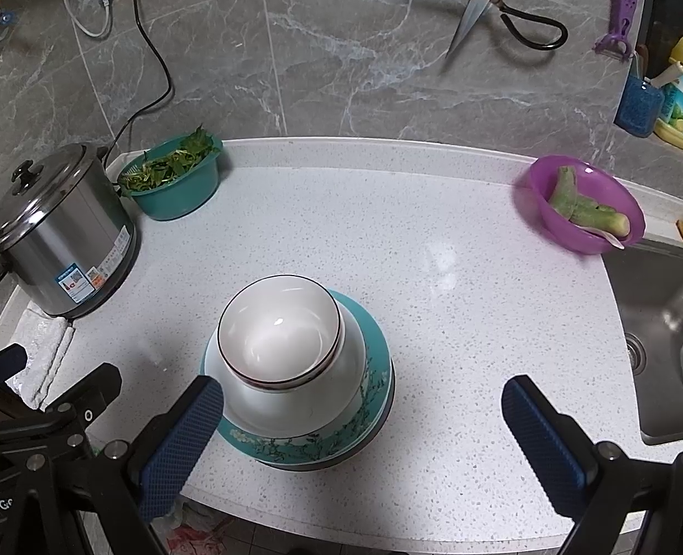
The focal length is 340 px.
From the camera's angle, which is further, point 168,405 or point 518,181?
point 518,181

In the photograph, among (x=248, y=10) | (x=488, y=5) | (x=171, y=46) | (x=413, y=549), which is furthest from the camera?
(x=171, y=46)

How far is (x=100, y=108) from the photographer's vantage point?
0.584 metres

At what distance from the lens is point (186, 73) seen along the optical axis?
0.516 meters

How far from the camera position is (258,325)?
331mm

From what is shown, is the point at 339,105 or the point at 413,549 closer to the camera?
the point at 413,549

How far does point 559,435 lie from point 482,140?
573 mm

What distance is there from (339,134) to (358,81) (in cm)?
11.1

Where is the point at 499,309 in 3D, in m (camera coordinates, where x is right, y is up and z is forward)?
(0.207, -0.041, 0.413)

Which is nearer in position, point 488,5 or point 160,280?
point 488,5

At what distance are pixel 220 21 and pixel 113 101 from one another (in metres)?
0.345

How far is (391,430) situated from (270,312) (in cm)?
17.7

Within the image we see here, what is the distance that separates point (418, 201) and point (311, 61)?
0.302 meters

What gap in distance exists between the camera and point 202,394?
0.313 ft

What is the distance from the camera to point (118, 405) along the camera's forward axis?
0.362 meters

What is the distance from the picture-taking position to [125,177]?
56.1cm

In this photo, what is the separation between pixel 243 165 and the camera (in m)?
0.662

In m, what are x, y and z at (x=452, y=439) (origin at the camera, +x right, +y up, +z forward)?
(0.116, -0.172, 0.319)

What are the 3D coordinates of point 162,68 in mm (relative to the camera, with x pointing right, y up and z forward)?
(-356, 407, 508)

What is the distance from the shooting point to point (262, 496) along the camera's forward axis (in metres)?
0.295

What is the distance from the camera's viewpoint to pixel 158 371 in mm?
393

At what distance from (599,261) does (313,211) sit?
491 mm

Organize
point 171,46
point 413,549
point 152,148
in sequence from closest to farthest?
point 413,549, point 171,46, point 152,148
